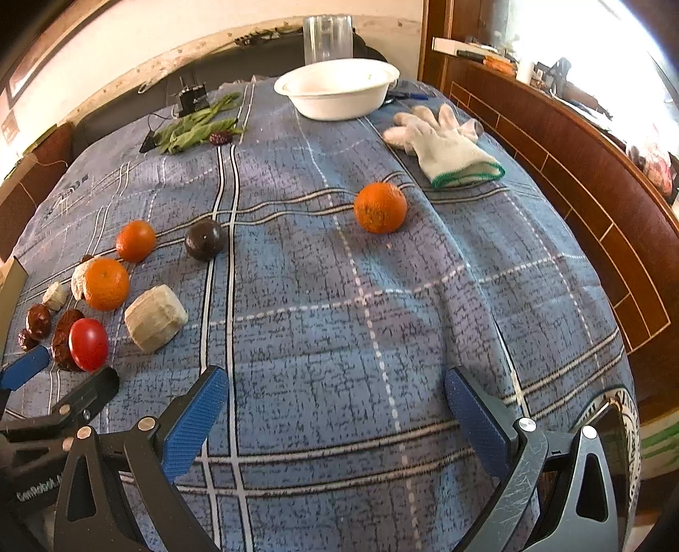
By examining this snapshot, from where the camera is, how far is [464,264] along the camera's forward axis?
0.390 feet

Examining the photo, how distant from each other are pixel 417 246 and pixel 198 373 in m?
0.132

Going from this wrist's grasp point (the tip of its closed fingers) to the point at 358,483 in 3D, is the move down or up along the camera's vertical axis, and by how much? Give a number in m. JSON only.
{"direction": "down", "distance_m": 0.039}

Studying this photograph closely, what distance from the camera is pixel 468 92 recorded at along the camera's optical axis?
547mm

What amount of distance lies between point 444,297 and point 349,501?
102mm

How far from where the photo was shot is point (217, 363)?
11.2cm

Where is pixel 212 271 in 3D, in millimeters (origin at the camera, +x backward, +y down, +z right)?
(-143, -13, -73)

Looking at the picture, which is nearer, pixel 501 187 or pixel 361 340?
pixel 361 340

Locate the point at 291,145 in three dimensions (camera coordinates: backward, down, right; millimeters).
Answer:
(-207, -134, -39)

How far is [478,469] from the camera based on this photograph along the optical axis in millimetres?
76

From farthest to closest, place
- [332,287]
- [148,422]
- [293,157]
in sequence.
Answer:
[293,157] > [332,287] > [148,422]

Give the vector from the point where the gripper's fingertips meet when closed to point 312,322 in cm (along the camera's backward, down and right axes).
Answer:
(0.6, -2.2, -1.2)

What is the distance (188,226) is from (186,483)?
0.164 metres

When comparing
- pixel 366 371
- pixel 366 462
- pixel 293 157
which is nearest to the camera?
pixel 366 462

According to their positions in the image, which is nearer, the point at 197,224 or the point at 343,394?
the point at 343,394

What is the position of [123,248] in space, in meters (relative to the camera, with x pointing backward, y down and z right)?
(-0.135, -0.031, -0.147)

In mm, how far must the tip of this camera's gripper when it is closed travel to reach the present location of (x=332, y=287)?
40

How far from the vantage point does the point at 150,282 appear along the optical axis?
0.461 ft

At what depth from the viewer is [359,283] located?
0.131 m

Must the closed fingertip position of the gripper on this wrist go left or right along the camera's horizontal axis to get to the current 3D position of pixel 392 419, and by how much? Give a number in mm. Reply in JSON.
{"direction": "right", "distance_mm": 22}

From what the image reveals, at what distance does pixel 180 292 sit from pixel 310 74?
320 millimetres

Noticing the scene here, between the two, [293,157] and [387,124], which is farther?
[387,124]

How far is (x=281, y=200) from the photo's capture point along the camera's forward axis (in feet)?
0.555

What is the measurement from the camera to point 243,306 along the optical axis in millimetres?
129

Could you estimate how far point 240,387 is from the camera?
0.107 meters

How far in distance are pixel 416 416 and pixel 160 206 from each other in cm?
23.8

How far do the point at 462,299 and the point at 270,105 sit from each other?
0.367m
